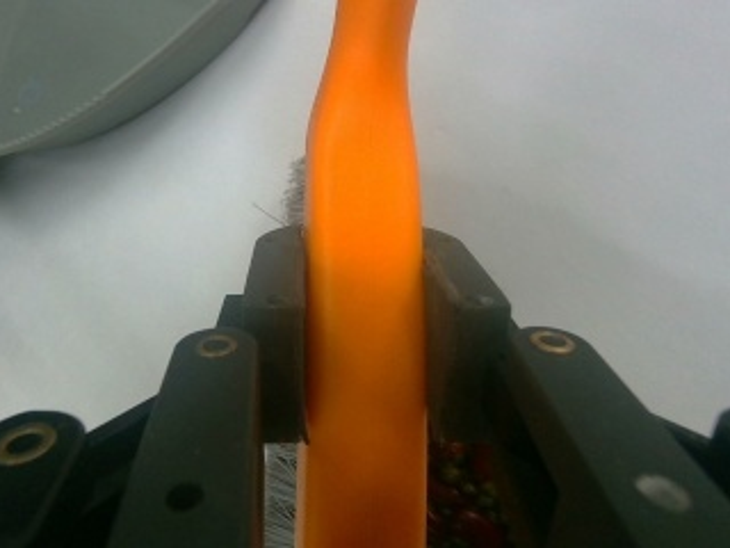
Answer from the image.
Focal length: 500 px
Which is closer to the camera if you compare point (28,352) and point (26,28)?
Of point (28,352) and point (26,28), the shallower in depth is point (28,352).
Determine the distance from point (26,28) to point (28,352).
As the crow flies, point (26,28) to point (28,352) is 6.1 in.
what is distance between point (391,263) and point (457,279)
Point (457,279) lies at a distance from point (391,263) of about 0.4 in.
